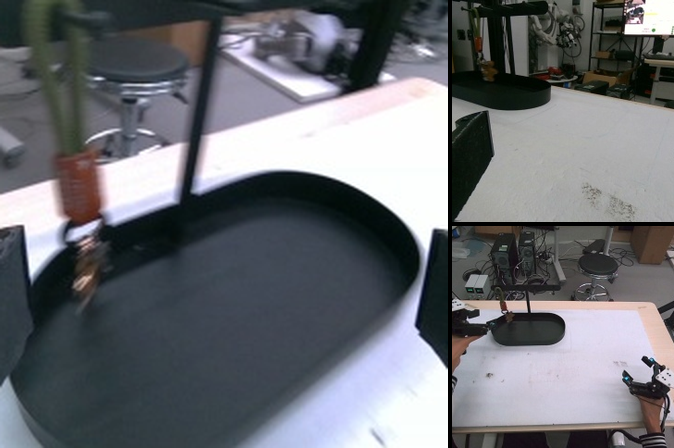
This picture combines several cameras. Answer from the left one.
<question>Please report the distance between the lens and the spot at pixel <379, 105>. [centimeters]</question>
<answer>65.7</answer>
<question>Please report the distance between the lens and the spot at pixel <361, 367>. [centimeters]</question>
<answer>28.0</answer>
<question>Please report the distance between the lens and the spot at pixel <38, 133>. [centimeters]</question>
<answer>172.1</answer>
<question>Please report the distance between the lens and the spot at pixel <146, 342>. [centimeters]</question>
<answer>26.5</answer>
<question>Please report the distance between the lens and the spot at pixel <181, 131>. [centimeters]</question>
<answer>181.7</answer>
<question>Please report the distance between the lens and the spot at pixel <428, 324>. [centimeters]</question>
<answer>9.8</answer>
